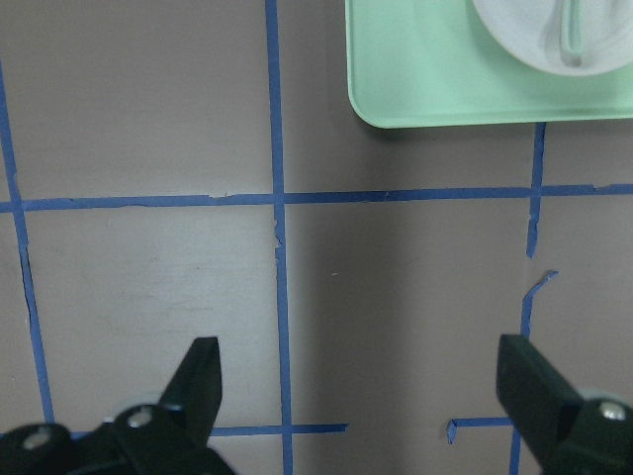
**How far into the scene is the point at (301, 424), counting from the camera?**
472mm

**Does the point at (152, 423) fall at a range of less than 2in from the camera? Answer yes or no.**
no

